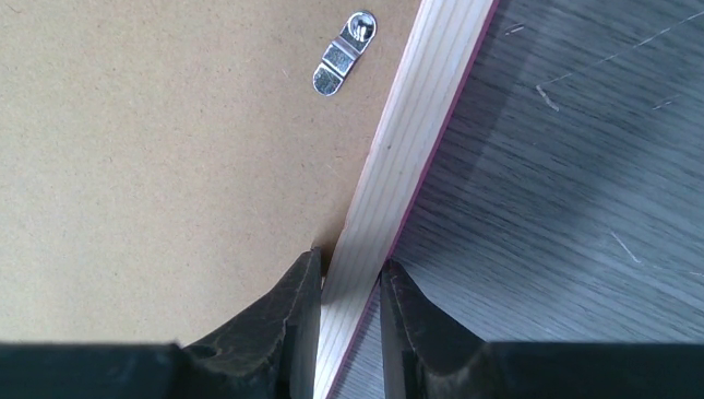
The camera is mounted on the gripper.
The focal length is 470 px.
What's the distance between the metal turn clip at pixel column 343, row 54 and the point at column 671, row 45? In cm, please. 8.0 cm
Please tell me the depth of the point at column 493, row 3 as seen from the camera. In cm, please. Its depth is about 11.4 cm.
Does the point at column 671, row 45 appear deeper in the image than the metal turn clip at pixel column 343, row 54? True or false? False
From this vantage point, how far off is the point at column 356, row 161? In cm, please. About 14.5 cm from the camera.
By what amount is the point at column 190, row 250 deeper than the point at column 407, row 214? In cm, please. 3.9 cm behind.
